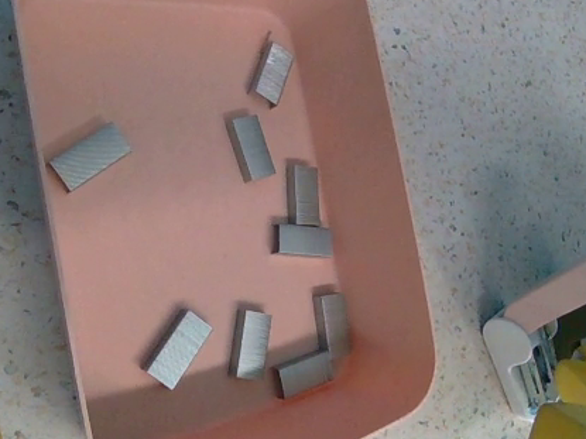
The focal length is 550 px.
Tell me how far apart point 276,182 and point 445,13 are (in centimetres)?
15.8

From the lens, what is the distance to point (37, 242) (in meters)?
0.178

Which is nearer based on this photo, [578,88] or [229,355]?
[229,355]

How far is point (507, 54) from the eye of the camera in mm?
340

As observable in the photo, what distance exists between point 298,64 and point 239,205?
7.2 cm

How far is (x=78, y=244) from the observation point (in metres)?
0.183

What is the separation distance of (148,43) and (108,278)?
0.299ft

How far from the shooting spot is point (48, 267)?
179mm

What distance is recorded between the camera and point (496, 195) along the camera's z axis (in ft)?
1.036

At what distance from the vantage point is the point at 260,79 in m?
0.229

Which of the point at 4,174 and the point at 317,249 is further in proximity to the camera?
the point at 317,249

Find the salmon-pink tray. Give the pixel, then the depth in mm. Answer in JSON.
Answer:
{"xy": [396, 174], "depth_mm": 214}

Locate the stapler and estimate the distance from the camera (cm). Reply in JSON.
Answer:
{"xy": [565, 307], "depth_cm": 25.9}

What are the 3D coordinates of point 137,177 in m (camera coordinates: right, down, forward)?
(-0.057, -0.015, 0.198)

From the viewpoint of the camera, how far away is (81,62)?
19.2 cm

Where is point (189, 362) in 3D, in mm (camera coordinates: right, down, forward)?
(-37, 51, 195)

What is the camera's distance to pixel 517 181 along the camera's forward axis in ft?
1.077

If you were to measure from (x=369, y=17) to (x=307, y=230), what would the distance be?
87mm

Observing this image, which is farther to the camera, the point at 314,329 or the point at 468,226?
the point at 468,226
